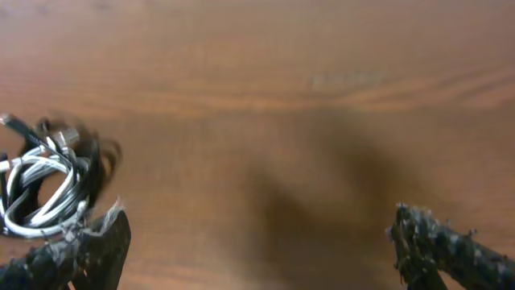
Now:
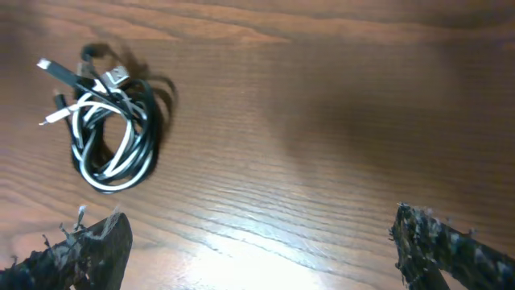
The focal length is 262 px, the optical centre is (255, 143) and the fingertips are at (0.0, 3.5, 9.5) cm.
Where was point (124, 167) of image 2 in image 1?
[56, 210]
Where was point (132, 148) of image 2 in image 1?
[69, 192]
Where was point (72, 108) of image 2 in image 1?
[15, 160]
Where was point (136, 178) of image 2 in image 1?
[69, 221]
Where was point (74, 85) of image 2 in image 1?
[26, 136]
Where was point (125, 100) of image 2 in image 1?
[72, 154]
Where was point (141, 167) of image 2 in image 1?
[75, 211]
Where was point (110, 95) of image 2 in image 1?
[58, 149]
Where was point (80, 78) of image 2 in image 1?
[34, 133]
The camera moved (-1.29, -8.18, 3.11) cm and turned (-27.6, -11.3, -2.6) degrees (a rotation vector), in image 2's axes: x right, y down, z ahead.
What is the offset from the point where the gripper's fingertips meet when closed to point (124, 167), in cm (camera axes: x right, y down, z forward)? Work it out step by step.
Match in image 1: (56, 210)
Lens distortion: small
Corrected for the turn = (56, 210) rotated by (27.6, 11.3, 2.6) degrees = (128, 74)
Disparity in y = 74 - 167 = -93 px
Pixels from centre = 74 - 143 = -69 px
Depth = (focal length · move down - pixels from centre · move ahead) / disparity = (262 · (-8.18) - (-69) · 3.11) / (-93) = (-2143.16 - (-214.59)) / (-93) = -1928.57 / (-93) = 20.7 cm
Right of the camera = (x - centre x) · depth / focal length = (124 - 255) · 20.7 / 262 = -10.3 cm
Down from the camera = (y - centre y) · depth / focal length = (167 - 143) · 20.7 / 262 = 1.9 cm
From the fingertips = (right, down, depth) - fingertips = (-10.3, 1.9, 20.7) - (0.0, 3.5, 9.5) = (-10.3, -1.6, 11.2) cm
Between the fingers? no
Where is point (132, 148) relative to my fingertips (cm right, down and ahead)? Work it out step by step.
Match in image 1: (69, 192)
Lens distortion: small
Corrected for the turn = (69, 192) rotated by (27.6, 11.3, 2.6) degrees = (135, 57)
Disparity in y = 57 - 148 = -91 px
Pixels from centre = 57 - 143 = -86 px
Depth = (focal length · move down - pixels from centre · move ahead) / disparity = (262 · (-8.18) - (-86) · 3.11) / (-91) = (-2143.16 - (-267.46)) / (-91) = -1875.7 / (-91) = 20.6 cm
Right of the camera = (x - centre x) · depth / focal length = (132 - 255) · 20.6 / 262 = -9.7 cm
Down from the camera = (y - centre y) · depth / focal length = (148 - 143) · 20.6 / 262 = 0.4 cm
From the fingertips = (right, down, depth) - fingertips = (-9.7, 0.4, 20.6) - (0.0, 3.5, 9.5) = (-9.7, -3.1, 11.1) cm
Between the fingers? no
